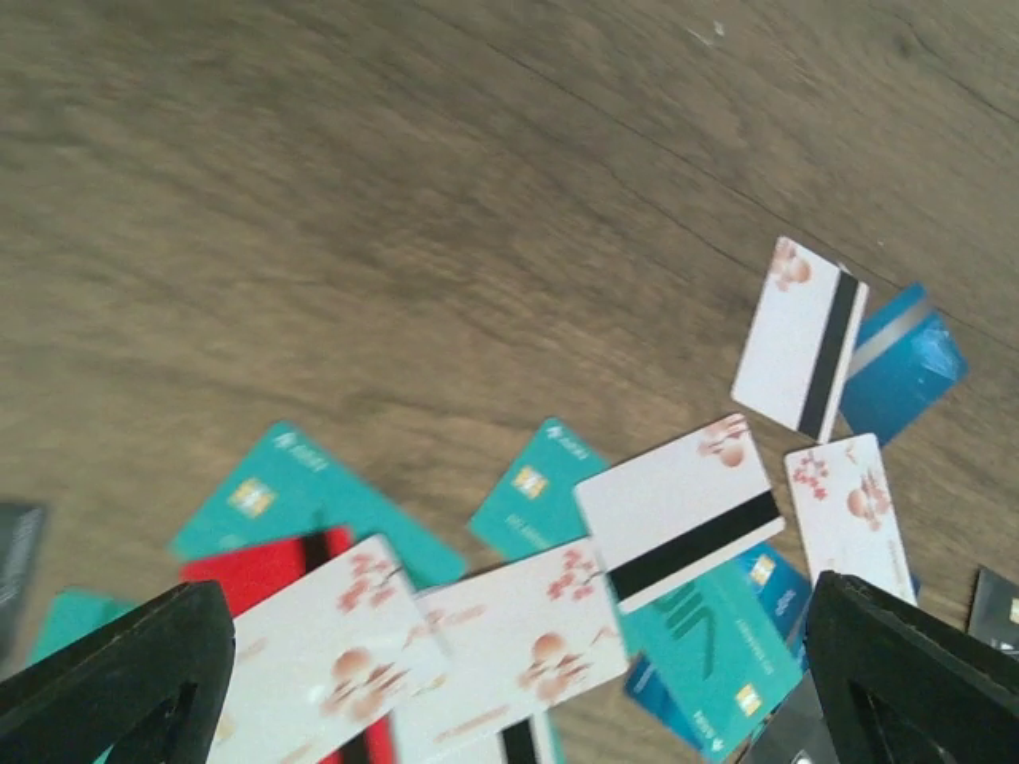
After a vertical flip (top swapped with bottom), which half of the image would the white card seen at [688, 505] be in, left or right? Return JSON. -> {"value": "right"}
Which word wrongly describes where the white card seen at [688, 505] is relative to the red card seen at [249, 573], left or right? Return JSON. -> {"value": "left"}
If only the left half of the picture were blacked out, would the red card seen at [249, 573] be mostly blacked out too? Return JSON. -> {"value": "yes"}
